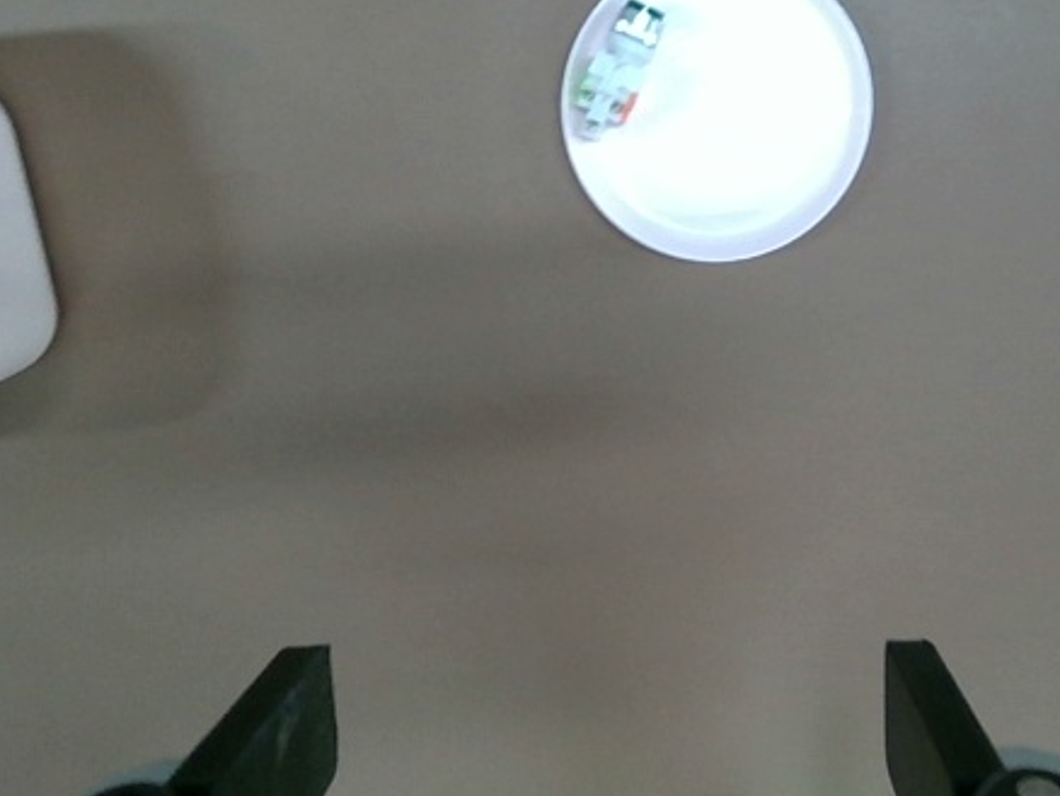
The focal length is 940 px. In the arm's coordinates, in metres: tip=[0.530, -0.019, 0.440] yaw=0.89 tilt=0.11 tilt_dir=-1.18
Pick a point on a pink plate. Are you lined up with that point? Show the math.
Pink plate: pixel (727, 136)
Going straight down, the gripper lands at: (682, 268)
Error right in the picture ~ 0.029 m
Error up in the picture ~ 0.082 m
Picture right, in the arm's axes = (cos(yaw), sin(yaw)) = (cos(0.89), sin(0.89)) = (0.629, 0.777)
Picture up, in the arm's axes = (-sin(yaw), cos(yaw)) = (-0.777, 0.629)
Move = error right * picture right + error up * picture up = 0.029 * (0.629, 0.777) + 0.082 * (-0.777, 0.629) = (-0.045, 0.074) m
Goal = tip + move = (0.530, -0.019) + (-0.045, 0.074) = (0.485, 0.055) m
Distance to move = sqrt((-0.045)**2 + 0.074**2) = 0.087 m
Lined up (within 0.02 m)? 0.087 >= 0.02, so no
